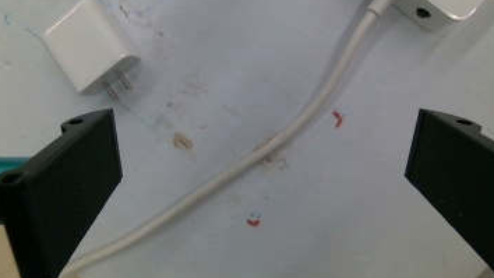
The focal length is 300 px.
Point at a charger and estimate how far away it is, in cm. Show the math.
Location: (88, 45)
Edge pixels: (66, 14), (113, 81)
Size in pixels = √((113 − 66)² + (81 − 14)²) = 82 px
Real size ≈ 5.4 cm
Depth = focal length × real size ÷ size in pixels = 300 × 5.4 ÷ 82 = 19.8 cm
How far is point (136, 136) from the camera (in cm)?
23.0
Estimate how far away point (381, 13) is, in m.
0.191
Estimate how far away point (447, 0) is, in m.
0.174
